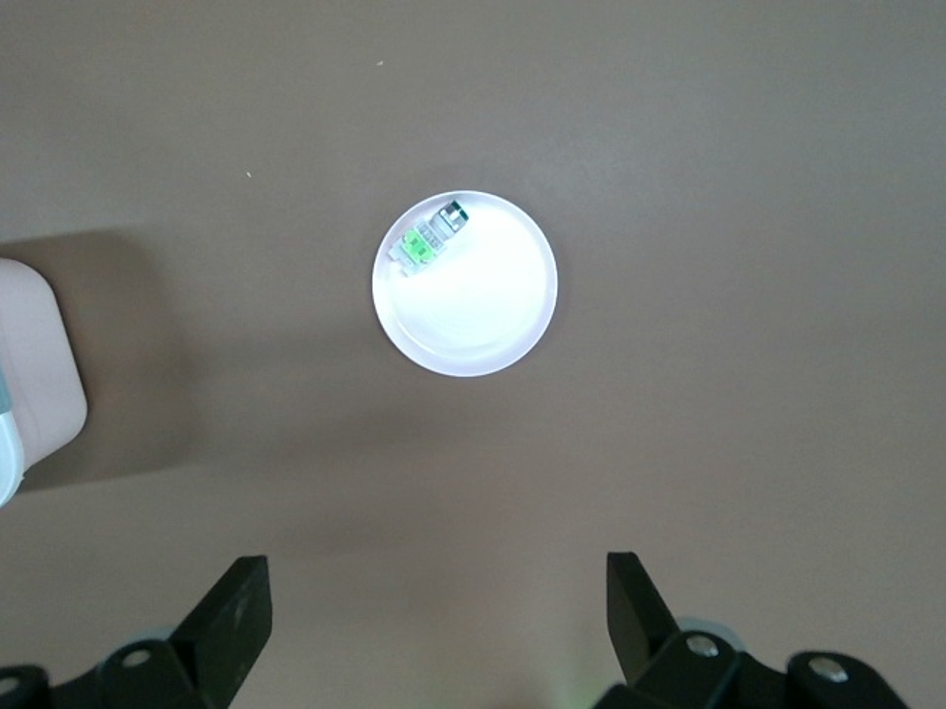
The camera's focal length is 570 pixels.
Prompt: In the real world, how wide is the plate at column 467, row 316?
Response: 7.2 inches

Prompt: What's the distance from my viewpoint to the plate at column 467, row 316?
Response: 23.3 inches

